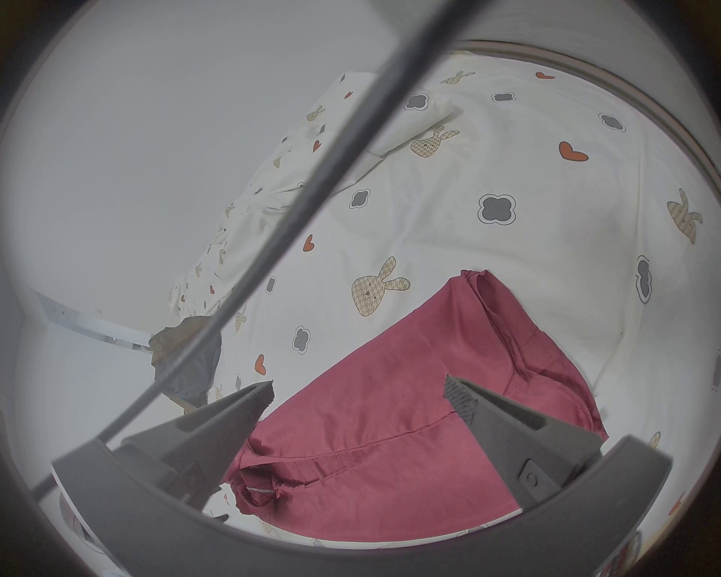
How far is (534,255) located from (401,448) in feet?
0.76

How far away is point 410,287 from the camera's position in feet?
0.73

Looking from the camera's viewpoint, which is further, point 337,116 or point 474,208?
point 337,116

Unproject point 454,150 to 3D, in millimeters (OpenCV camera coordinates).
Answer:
(144, -209, 238)

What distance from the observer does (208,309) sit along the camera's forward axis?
779 mm

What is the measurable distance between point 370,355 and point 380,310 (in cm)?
5.9

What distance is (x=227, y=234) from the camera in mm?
651

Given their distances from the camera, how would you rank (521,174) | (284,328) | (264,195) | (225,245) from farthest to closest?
(225,245), (264,195), (284,328), (521,174)

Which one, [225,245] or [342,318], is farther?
[225,245]

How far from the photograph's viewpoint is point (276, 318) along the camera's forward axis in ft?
1.25

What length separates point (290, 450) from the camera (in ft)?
0.74

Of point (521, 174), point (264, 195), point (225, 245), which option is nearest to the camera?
point (521, 174)

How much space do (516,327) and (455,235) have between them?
12.0 centimetres

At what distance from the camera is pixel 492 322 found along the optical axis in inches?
5.63

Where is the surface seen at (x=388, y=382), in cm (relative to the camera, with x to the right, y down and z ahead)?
(2.9, 9.6, 18.7)

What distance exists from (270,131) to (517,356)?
3.418 feet

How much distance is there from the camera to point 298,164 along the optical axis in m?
0.42

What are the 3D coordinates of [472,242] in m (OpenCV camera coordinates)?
(0.124, -0.051, 0.193)

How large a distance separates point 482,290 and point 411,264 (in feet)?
0.29

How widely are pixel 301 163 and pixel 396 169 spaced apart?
0.25m

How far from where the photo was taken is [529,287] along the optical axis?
14.7cm

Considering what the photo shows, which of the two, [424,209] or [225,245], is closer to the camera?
[424,209]

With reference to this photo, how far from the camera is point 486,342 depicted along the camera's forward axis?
0.14 metres
